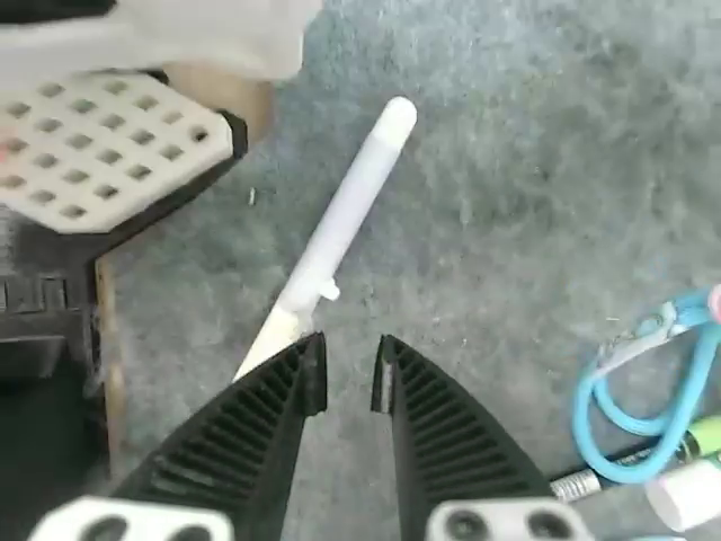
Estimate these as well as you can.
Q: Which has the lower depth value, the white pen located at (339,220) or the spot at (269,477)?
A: spot at (269,477)
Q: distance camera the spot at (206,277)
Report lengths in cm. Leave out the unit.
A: 17.1
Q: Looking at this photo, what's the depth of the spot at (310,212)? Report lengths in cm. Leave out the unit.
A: 17.4
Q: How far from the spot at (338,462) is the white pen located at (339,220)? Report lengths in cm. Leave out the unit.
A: 8.5
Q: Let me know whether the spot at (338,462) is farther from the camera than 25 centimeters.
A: no
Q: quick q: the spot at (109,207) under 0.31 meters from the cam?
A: yes
